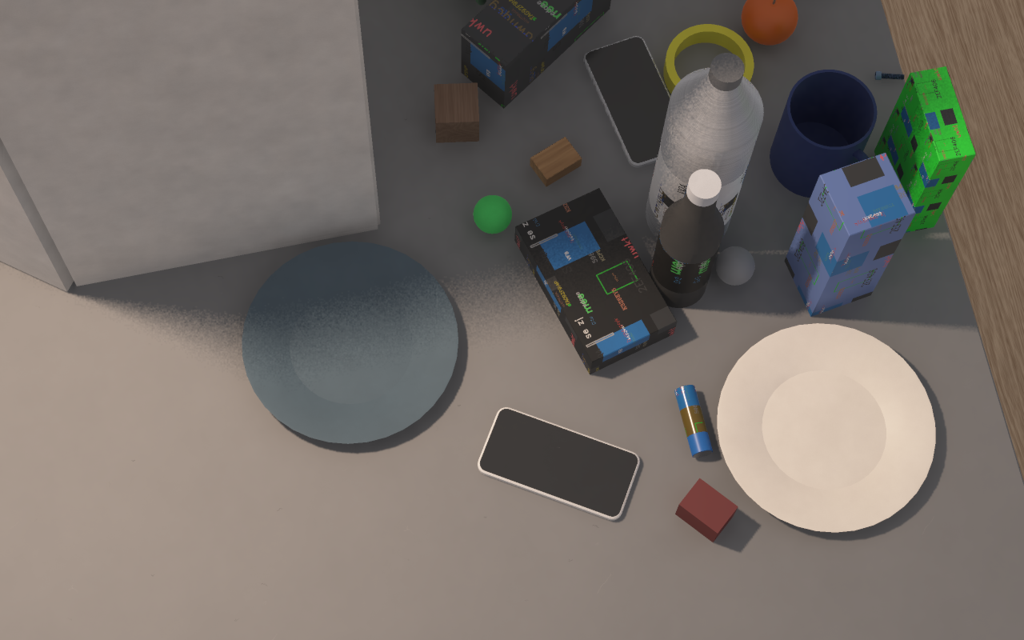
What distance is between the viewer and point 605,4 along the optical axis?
198.5 centimetres

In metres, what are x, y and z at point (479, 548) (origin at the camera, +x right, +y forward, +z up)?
(-0.031, 1.787, -0.221)

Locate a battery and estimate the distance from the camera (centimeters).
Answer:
(693, 421), 181.8 centimeters

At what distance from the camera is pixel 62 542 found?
1.78 m

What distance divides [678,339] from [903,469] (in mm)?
257

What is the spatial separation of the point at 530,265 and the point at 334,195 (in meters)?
0.22

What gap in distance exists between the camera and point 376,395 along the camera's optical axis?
183.7cm

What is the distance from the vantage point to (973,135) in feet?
9.22

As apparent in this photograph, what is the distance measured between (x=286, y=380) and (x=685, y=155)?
0.46 meters

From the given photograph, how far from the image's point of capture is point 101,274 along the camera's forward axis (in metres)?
1.86

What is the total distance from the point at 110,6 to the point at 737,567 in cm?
80.2

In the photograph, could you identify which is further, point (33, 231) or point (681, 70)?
point (681, 70)

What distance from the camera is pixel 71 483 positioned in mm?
1801

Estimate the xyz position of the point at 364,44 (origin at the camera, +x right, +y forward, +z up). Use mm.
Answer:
(-159, 1985, 296)

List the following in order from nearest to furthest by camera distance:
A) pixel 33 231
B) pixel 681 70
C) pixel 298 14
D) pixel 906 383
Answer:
1. pixel 298 14
2. pixel 33 231
3. pixel 906 383
4. pixel 681 70

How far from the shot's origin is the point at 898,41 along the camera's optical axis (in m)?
2.87

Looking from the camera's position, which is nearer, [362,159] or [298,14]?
[298,14]

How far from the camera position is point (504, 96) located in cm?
193.5

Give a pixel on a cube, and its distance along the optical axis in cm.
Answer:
(457, 112), 190.8 cm
